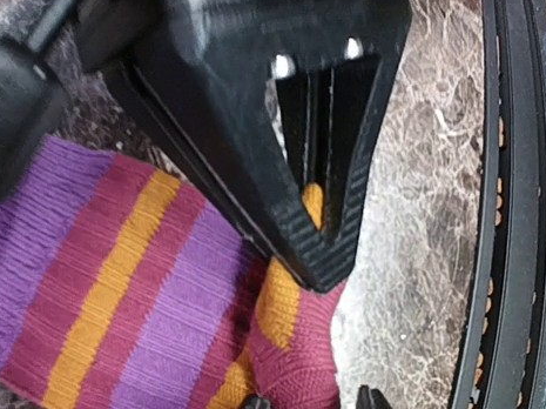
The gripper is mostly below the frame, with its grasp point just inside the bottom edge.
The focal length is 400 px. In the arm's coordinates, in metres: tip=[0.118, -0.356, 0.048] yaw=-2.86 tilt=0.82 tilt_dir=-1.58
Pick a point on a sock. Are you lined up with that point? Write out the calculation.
Sock: at (115, 275)
Going straight down, the gripper lands at: (313, 404)
Offset right in the picture: about -0.055 m
Offset up in the picture: about 0.035 m
Picture right, in the arm's axes = (cos(yaw), sin(yaw)) = (cos(-2.86), sin(-2.86)) = (-0.961, -0.278)
Picture up, in the arm's axes = (-sin(yaw), cos(yaw)) = (0.278, -0.961)
Move = offset right * picture right + offset up * picture up = -0.055 * (-0.961, -0.278) + 0.035 * (0.278, -0.961) = (0.063, -0.018) m
New position = tip + move = (0.118, -0.356) + (0.063, -0.018) = (0.181, -0.374) m
Length of the move = sqrt(0.063^2 + (-0.018)^2) = 0.066 m
Lined up (within 0.02 m)? 0.066 >= 0.02, so no
